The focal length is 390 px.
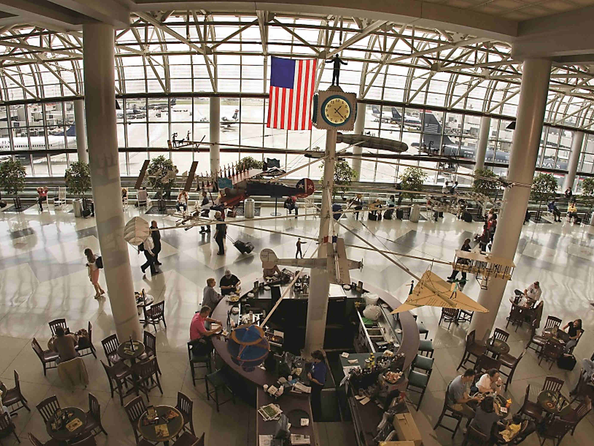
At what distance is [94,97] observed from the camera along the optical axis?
748cm

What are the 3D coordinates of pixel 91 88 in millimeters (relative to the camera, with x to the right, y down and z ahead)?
(-3896, -2552, 7439)

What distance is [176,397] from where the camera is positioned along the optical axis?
26.0 feet

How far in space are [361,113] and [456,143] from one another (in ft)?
24.0

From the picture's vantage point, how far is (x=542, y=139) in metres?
27.0

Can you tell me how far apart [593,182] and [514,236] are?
1549cm

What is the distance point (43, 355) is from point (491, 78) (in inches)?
802

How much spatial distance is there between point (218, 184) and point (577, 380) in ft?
30.6

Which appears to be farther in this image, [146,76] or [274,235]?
[146,76]

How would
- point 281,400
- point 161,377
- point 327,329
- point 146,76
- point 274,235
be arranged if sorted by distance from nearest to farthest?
point 281,400 < point 161,377 < point 327,329 < point 274,235 < point 146,76

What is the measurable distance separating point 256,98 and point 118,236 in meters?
15.0

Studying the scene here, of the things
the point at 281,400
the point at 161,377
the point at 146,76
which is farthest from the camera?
the point at 146,76

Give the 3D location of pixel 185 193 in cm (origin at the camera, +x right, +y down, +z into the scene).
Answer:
(-409, -106, 1436)

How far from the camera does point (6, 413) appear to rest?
6695 mm

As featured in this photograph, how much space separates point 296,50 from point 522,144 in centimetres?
1406

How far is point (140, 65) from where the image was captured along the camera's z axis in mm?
21119

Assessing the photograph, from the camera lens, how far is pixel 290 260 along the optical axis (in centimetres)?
592

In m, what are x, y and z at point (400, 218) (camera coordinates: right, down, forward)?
(5.26, -0.21, 19.97)

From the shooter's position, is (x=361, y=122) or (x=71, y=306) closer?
(x=71, y=306)

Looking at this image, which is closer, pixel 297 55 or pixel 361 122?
pixel 297 55

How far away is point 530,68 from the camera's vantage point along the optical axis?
852 centimetres

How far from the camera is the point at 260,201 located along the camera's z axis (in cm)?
2098

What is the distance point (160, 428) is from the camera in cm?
636
